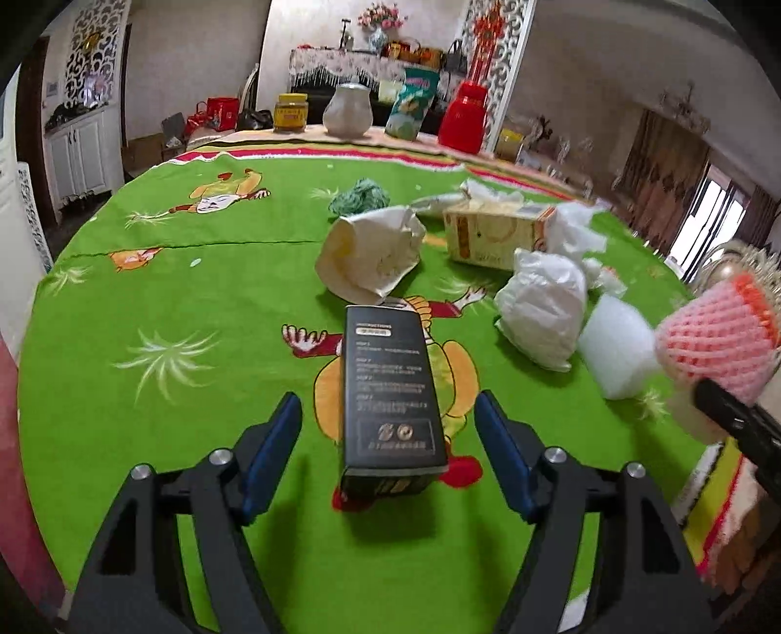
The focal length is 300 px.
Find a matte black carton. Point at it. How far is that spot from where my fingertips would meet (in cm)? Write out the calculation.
Where the fingertips would meet: at (389, 399), depth: about 13.1 cm
Matte black carton: at (390, 390), depth: about 11.7 cm
Ahead = object depth - fingertip depth = 11.7 - 13.1 = -1.4 cm
Right of the fingertips: about 0.1 cm
Down from the fingertips: about -0.7 cm
Straight-line distance = sqrt(ahead^2 + right^2 + down^2) = sqrt((-1.4)^2 + 0.1^2 + (-0.7)^2) = 1.6 cm
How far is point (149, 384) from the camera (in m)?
0.13
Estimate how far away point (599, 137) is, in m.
3.14
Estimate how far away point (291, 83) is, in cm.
164.6
